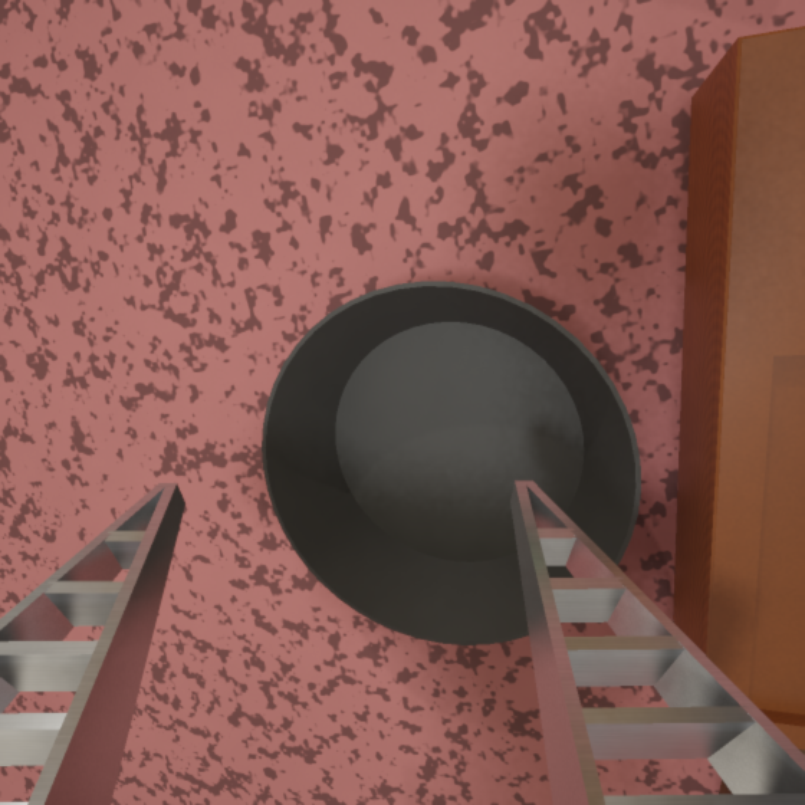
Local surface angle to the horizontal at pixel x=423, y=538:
0°
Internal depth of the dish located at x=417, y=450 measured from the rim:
22 mm
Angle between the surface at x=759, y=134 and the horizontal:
0°
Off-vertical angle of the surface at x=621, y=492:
26°
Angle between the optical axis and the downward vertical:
22°
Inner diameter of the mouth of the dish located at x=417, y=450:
92 mm
